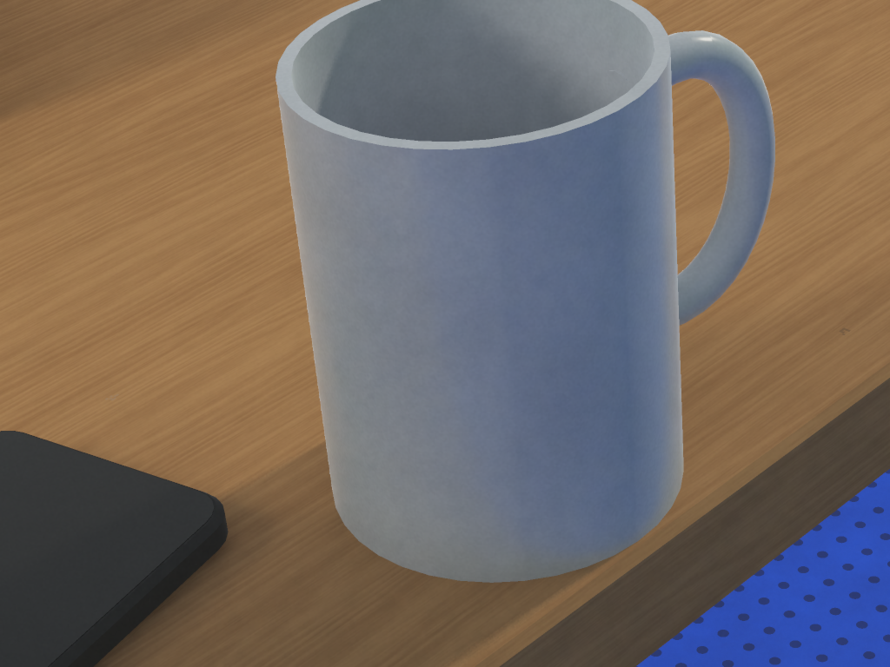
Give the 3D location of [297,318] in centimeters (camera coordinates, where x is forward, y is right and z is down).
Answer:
(53.9, -3.6, -0.4)

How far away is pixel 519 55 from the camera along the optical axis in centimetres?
46.3

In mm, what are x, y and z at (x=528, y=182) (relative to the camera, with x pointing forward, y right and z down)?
(399, 15, -27)

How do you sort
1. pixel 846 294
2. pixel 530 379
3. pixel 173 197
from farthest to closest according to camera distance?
pixel 173 197, pixel 846 294, pixel 530 379

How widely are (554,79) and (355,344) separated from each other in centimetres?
7.6

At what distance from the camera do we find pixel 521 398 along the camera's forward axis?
0.423 metres

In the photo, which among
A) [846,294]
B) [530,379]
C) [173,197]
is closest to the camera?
[530,379]

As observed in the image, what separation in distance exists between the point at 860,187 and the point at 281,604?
0.681ft

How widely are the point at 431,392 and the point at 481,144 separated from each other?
0.179 ft

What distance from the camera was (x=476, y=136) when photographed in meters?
0.474

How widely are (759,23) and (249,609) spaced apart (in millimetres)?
288

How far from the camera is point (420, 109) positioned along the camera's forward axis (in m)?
0.468

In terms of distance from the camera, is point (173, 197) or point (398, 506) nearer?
point (398, 506)

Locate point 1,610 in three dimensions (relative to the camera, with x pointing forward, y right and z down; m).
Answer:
(0.440, -0.088, 0.055)

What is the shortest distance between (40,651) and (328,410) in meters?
0.075

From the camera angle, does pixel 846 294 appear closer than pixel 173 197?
Yes

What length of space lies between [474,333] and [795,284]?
0.142m

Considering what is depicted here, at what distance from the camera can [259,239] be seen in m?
0.573

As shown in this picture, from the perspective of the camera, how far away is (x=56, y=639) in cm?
43.1

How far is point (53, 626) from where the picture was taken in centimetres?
43.4

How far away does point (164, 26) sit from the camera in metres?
0.691

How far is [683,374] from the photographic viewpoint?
0.504 m

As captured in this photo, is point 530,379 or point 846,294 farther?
point 846,294
